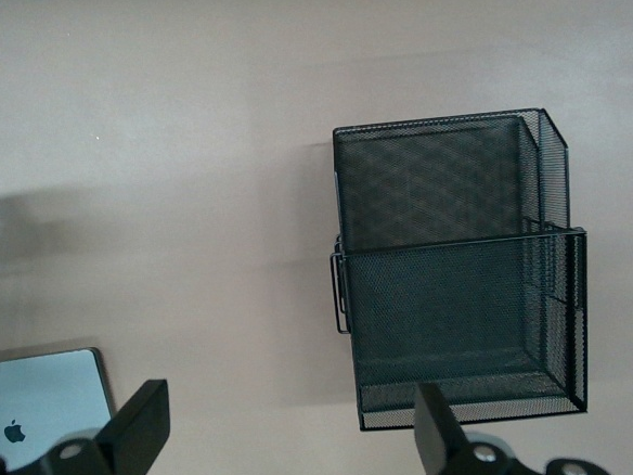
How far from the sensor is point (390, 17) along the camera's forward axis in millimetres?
531

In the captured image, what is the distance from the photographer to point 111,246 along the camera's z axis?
592 mm

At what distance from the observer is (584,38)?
0.524 meters

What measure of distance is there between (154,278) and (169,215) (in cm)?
9.3

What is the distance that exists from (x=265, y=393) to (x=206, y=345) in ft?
0.364

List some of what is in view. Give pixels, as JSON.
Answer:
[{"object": "wire basket", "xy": [457, 304]}]

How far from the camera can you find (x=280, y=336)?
23.67 inches

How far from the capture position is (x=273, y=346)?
604 millimetres

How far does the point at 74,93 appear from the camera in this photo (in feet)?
1.843

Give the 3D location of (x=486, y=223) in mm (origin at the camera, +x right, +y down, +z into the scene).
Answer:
(230, -18, 564)

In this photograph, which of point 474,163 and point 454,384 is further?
point 474,163

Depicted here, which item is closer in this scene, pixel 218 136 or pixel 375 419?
pixel 375 419

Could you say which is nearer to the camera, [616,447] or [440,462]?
[440,462]

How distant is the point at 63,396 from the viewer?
623 mm

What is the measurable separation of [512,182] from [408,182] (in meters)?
0.139

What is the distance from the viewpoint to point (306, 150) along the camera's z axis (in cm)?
56.0

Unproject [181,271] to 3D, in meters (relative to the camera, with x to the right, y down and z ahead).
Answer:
(-0.190, 0.048, 0.593)

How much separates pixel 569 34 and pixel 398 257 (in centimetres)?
37.5
